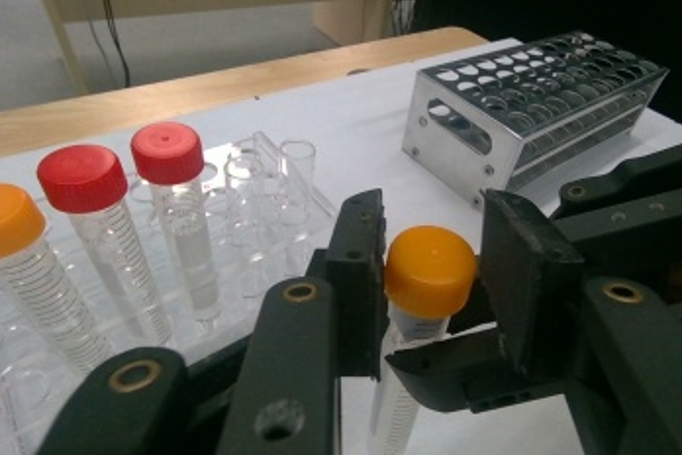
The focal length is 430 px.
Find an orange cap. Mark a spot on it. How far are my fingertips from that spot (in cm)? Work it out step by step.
Where the fingertips would meet: pixel (427, 227), depth ≈ 11.2 cm
Orange cap: pixel (432, 261), depth ≈ 9.6 cm
Forward = object depth - fingertip depth = 9.6 - 11.2 = -1.6 cm
Right of the fingertips ≈ 0.0 cm
Down from the fingertips ≈ 0.8 cm
Straight-line distance = sqrt(forward^2 + right^2 + down^2) = sqrt((-1.6)^2 + 0.0^2 + 0.8^2) = 1.8 cm
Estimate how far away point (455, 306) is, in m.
0.096
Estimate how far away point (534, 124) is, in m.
0.292
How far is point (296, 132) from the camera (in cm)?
37.1
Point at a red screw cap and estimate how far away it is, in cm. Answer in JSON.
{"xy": [83, 179], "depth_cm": 12.1}
